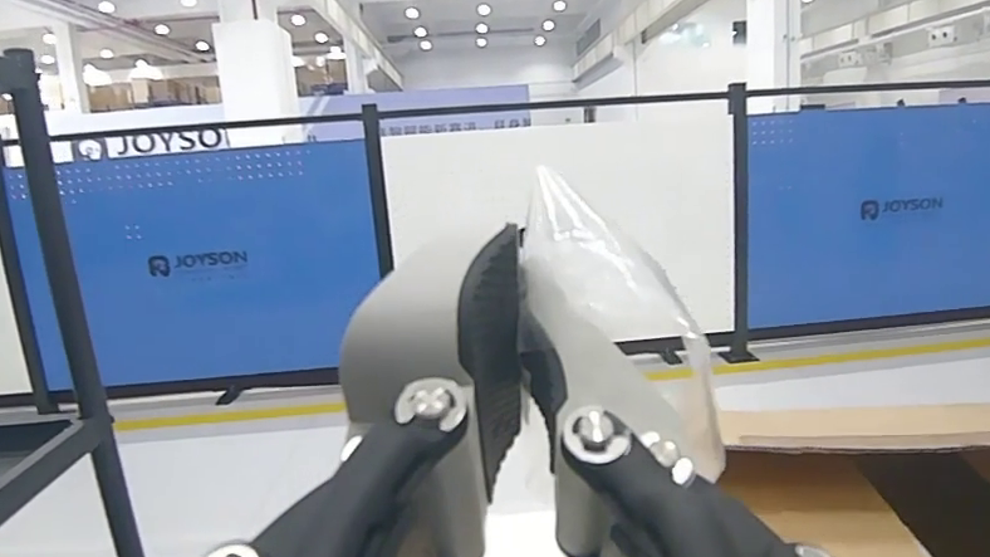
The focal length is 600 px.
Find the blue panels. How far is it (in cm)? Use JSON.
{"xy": [900, 267], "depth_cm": 257.9}
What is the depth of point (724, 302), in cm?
256.9
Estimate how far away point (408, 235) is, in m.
2.402
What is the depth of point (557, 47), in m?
6.812
